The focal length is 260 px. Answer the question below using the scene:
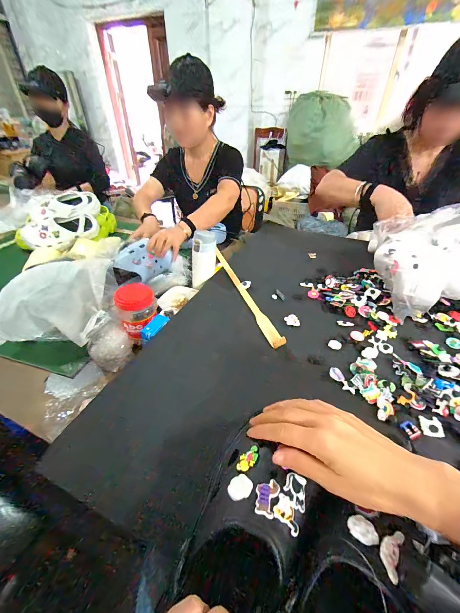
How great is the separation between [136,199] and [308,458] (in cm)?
112.8

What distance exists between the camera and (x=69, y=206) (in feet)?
3.283

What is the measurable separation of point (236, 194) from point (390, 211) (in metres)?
0.511

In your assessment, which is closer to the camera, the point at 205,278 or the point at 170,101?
the point at 205,278

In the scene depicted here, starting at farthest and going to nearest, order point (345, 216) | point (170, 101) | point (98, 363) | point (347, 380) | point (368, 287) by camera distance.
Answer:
point (345, 216) → point (170, 101) → point (368, 287) → point (98, 363) → point (347, 380)

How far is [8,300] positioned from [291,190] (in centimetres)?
241.3

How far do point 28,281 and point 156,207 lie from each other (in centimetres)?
91.2

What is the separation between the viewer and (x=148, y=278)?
30.89 inches

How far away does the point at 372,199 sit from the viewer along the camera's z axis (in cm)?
74.6

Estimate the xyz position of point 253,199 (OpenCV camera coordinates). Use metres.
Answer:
(0.120, -0.557, 1.341)

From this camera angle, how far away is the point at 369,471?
0.706 feet

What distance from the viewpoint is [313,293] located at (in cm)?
65.2

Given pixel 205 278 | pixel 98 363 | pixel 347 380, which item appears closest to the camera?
pixel 347 380

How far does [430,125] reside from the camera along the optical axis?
76.8cm

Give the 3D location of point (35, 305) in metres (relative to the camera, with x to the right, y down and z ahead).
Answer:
(-0.434, -0.003, 0.577)

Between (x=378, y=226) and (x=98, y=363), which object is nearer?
(x=98, y=363)

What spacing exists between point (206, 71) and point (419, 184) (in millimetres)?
858

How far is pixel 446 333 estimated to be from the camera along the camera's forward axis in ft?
1.768

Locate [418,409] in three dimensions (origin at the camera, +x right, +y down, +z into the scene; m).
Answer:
(0.292, 0.160, 0.400)

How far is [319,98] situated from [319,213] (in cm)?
94.0

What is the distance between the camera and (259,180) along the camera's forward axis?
2.592 metres

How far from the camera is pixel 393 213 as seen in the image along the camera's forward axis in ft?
2.234

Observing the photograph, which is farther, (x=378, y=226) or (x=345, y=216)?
(x=345, y=216)
